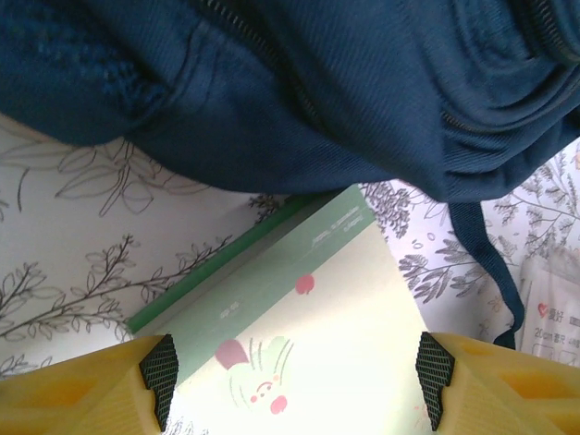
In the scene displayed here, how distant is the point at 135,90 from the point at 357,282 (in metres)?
0.098

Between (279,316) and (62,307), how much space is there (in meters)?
0.065

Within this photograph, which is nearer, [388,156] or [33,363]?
[388,156]

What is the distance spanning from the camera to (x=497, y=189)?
0.113 metres

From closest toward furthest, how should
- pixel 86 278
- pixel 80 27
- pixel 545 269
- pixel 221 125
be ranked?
pixel 80 27 < pixel 221 125 < pixel 86 278 < pixel 545 269

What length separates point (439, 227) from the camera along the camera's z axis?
0.183 meters

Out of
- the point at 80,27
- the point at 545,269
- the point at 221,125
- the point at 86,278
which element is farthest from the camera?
the point at 545,269

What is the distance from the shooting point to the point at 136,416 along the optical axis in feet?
0.239

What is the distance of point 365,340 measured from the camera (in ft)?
0.455

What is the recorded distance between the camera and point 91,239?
10.8 cm

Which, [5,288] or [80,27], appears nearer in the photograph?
[80,27]

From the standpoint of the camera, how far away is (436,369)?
8.4 centimetres

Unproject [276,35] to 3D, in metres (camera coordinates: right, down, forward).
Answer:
(-0.003, -0.034, 0.067)

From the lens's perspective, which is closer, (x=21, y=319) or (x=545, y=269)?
(x=21, y=319)

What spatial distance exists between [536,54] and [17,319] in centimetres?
15.6

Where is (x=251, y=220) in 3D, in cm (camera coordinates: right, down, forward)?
(-1.4, 0.1, 13.3)

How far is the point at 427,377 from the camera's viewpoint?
3.51 inches

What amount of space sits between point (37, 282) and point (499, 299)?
8.84 inches

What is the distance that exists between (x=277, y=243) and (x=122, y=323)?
0.179 ft

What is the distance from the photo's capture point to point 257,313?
11.5 centimetres

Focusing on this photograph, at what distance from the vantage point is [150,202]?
0.379ft

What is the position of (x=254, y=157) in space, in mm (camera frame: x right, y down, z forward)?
(-10, -17, 100)

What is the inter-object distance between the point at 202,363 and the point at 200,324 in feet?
0.039
